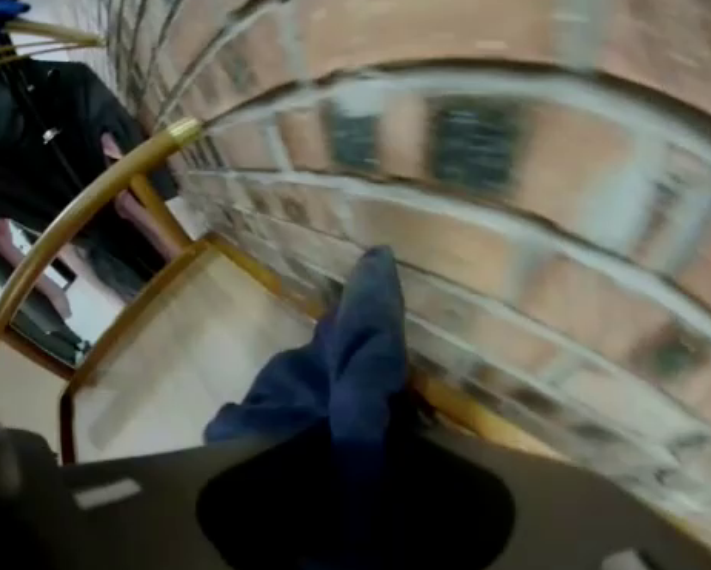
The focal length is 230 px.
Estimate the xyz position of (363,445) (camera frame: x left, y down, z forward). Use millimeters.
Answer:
(-3, 64, 79)

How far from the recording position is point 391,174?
0.130 m

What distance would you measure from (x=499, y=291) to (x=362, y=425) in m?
0.122

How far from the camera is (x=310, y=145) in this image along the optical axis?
15.0cm

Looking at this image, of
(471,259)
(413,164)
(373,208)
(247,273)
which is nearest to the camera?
(413,164)

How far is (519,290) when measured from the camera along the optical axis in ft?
0.416

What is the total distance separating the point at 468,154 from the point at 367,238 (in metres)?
0.112

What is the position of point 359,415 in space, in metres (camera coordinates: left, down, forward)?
(-0.001, 0.051, 0.083)

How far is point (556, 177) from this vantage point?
7.3 centimetres

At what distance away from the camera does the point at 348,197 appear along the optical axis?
170 mm

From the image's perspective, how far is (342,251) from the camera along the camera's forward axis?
24.4 cm

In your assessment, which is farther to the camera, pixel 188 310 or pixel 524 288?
pixel 188 310

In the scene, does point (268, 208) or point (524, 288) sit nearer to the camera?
point (524, 288)

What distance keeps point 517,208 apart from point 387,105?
78mm

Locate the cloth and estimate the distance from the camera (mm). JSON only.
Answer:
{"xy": [342, 365], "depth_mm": 97}

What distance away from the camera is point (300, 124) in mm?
138

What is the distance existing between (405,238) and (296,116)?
0.364ft

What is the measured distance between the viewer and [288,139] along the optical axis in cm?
15.7
